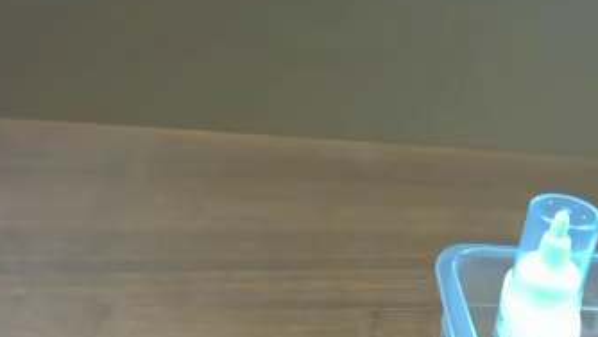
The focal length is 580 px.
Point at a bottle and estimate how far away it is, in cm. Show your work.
Position in the image: (539, 303)
Endpoints: (498, 316), (581, 332)
Apparent size = √((581 - 498)² + (332 - 316)²) = 85 px
True size ≈ 3.4 cm
Depth = focal length · true size / apparent size = 580 · 3.4 / 85 = 23.2 cm
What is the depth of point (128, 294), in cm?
36.8
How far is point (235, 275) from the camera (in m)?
0.40
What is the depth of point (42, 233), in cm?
41.0
